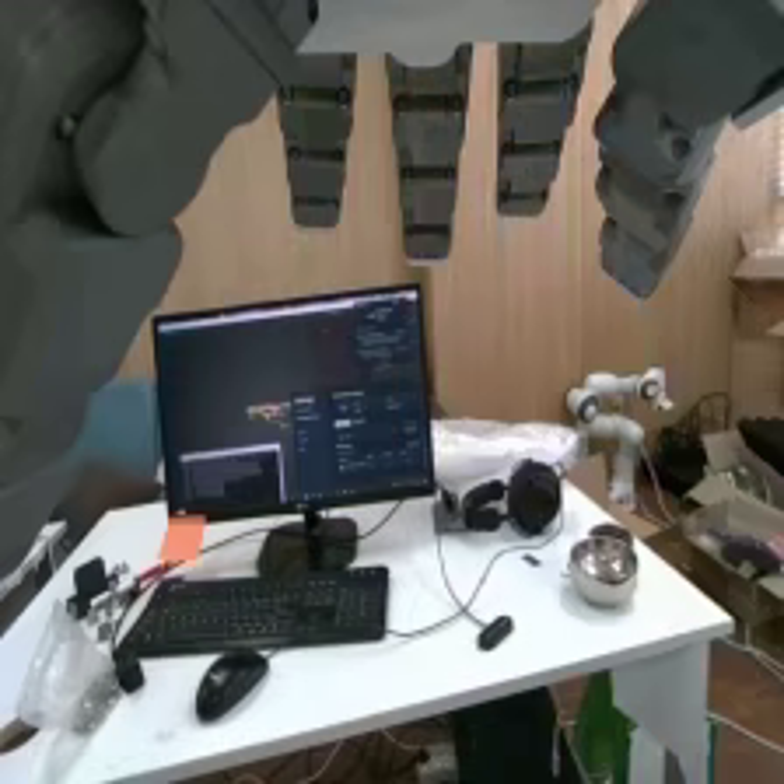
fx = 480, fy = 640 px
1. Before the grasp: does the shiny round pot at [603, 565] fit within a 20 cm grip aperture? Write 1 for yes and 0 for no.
1
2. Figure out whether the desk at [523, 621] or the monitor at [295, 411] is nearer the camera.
desk
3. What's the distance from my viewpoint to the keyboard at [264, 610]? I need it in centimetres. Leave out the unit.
81
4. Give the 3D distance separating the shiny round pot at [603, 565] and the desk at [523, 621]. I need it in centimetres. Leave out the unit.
15
